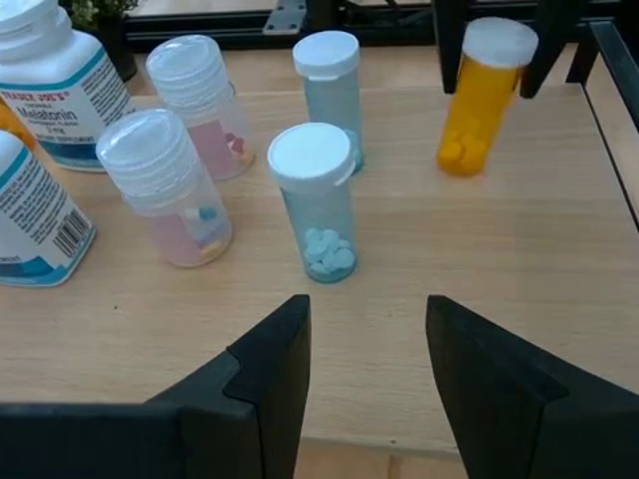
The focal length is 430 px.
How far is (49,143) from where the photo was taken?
223 millimetres

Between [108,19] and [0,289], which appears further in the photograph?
[108,19]

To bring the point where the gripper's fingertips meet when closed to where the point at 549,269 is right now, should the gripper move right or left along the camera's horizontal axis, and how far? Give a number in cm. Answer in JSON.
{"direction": "right", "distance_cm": 7.5}

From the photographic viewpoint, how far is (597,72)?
213 millimetres

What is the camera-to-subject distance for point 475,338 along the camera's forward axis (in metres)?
0.078

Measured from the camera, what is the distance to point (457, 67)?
17.0cm

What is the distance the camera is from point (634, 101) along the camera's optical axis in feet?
0.548

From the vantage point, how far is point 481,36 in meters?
0.156

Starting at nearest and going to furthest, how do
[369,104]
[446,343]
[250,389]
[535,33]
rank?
[250,389] → [446,343] → [535,33] → [369,104]

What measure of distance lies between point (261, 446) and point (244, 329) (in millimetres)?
103

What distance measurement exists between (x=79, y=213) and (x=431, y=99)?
18.8 centimetres

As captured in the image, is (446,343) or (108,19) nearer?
(446,343)

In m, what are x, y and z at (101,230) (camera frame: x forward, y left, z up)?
(0.206, 0.103, 0.004)

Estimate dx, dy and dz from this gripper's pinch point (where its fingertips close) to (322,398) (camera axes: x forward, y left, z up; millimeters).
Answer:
(32, 11, -32)

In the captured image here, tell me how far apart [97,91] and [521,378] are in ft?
0.708

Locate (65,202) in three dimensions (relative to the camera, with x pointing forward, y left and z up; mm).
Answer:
(186, 109, 16)

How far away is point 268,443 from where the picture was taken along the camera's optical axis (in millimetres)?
65

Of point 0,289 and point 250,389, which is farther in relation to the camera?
point 0,289

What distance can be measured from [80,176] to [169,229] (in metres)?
0.102

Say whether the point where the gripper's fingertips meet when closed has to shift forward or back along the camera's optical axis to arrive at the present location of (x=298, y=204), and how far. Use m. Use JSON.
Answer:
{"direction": "forward", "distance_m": 0.031}

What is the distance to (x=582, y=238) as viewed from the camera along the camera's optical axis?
0.550 feet

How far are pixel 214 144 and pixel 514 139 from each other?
0.145 meters

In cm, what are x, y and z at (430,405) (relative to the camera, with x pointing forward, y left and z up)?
(13.5, -3.5, -5.3)

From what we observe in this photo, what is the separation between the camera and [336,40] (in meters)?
0.171

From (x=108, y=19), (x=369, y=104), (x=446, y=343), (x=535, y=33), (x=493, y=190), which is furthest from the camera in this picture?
(x=108, y=19)

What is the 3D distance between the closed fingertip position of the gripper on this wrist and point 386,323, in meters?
0.049

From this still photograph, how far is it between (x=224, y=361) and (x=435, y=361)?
0.164 feet
